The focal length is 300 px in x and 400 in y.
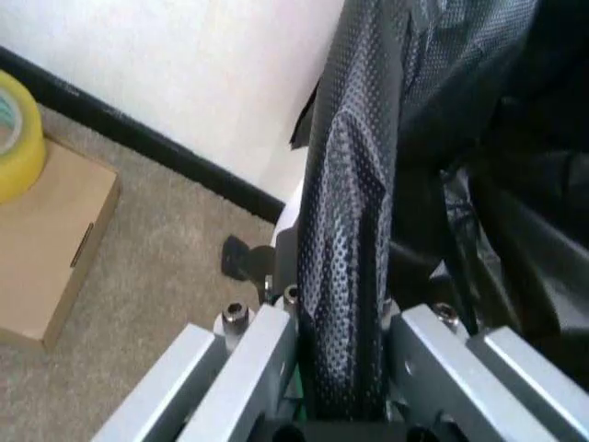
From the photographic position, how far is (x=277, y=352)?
7.7 centimetres

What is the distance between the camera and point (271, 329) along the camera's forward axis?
0.08 meters

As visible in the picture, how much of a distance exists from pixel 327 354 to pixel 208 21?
0.37m

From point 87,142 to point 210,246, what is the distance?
0.23 m

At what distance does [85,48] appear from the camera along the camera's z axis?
1.295ft

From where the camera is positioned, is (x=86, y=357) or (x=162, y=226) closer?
(x=86, y=357)

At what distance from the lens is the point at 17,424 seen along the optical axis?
1.048 ft

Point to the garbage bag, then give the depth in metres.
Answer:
(354, 231), 0.083 metres

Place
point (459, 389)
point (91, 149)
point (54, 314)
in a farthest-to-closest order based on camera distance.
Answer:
point (91, 149) → point (54, 314) → point (459, 389)

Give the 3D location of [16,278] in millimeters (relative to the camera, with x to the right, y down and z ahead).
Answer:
(-299, 41, 318)

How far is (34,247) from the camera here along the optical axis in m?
0.34

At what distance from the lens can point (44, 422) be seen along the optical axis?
330mm

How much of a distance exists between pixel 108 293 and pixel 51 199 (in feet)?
0.37

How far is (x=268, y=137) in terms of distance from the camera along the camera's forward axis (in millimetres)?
464

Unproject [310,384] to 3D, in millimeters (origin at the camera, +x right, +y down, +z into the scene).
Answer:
(5, 34, 86)

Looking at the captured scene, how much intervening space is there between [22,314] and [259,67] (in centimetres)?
33.9

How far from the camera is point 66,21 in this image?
14.71 inches

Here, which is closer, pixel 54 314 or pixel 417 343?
pixel 417 343
